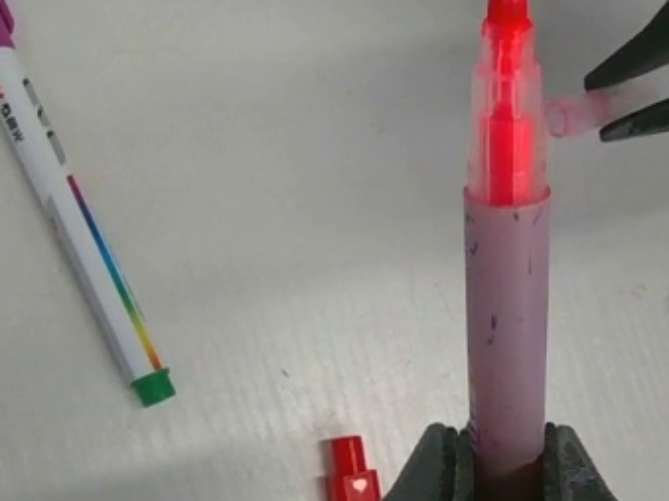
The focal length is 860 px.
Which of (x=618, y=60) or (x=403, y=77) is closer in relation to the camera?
(x=618, y=60)

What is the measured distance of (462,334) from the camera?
0.271m

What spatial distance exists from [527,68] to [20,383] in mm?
178

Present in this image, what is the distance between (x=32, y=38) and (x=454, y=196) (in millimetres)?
127

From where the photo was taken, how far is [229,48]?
27.3 centimetres

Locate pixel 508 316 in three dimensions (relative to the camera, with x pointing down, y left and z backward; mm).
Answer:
(9, -23, -112)

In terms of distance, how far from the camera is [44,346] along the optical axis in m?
0.240

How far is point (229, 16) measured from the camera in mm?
275

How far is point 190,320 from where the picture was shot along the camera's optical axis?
0.823 feet

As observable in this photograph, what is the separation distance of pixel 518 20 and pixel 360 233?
17.2 cm

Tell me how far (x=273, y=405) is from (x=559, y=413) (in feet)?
0.309

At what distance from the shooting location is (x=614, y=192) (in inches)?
11.82

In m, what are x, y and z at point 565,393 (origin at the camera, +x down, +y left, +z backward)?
(0.048, -0.077, -0.277)

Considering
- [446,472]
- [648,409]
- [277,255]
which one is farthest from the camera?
[648,409]

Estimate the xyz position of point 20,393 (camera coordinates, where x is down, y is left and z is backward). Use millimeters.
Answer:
(37, 78, -236)

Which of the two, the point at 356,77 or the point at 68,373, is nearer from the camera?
the point at 68,373

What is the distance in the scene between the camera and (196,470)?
24.2cm

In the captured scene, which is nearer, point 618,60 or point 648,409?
point 618,60

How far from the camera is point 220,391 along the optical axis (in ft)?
0.815

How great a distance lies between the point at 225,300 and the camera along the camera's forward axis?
25.5 cm

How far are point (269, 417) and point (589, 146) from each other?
0.482ft

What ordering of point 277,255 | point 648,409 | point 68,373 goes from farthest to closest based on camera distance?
1. point 648,409
2. point 277,255
3. point 68,373

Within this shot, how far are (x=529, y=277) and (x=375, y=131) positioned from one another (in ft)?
0.574
